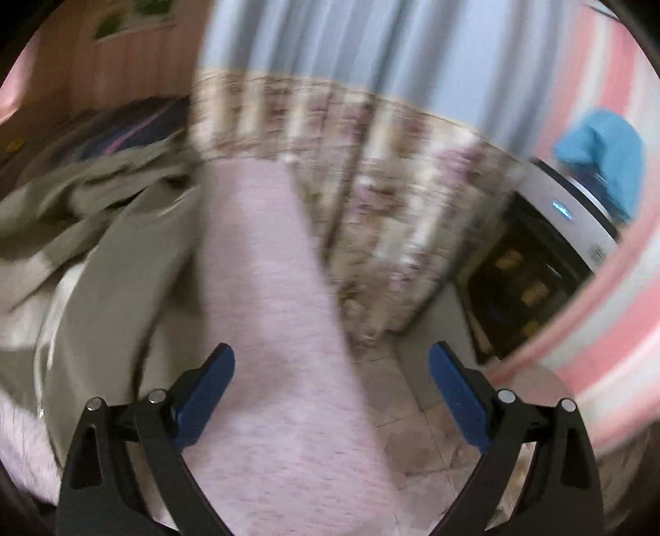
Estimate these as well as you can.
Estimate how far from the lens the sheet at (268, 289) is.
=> Approximately 32.5 cm
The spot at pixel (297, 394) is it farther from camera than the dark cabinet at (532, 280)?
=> No
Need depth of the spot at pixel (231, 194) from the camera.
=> Approximately 46.2 cm
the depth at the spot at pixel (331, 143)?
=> Approximately 58.6 cm
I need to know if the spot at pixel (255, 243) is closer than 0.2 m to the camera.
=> No
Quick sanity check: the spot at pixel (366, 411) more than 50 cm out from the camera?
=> No
